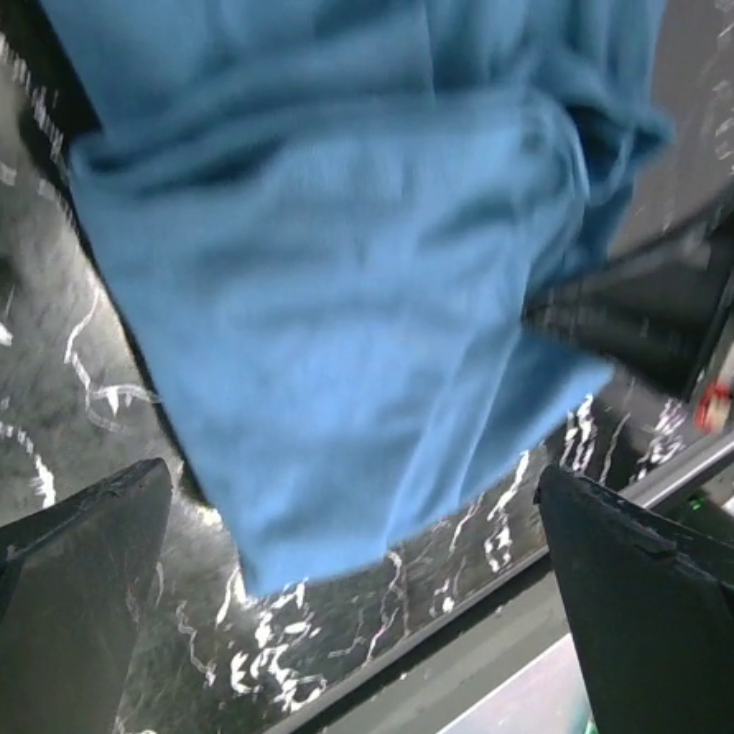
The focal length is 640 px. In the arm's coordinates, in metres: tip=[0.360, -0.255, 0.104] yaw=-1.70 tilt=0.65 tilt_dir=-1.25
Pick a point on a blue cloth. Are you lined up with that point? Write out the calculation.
Blue cloth: pixel (331, 181)
Going straight down, the gripper lands at: (224, 340)
Gap right in the image ≈ 0.039 m
Gap up in the image ≈ 0.043 m
Image right, in the arm's axes = (cos(yaw), sin(yaw)) = (cos(-1.70), sin(-1.70)) = (-0.129, -0.992)
Image up, in the arm's axes = (-sin(yaw), cos(yaw)) = (0.992, -0.129)
Move = gap right × image right + gap up × image up = 0.039 × (-0.129, -0.992) + 0.043 × (0.992, -0.129) = (0.038, -0.044) m
Target = tip + move = (0.360, -0.255) + (0.038, -0.044) = (0.398, -0.299) m
Distance to move = √(0.038² + (-0.044)²) = 0.058 m
Lined up (within 0.02 m)? 0.058 ≥ 0.02, so no
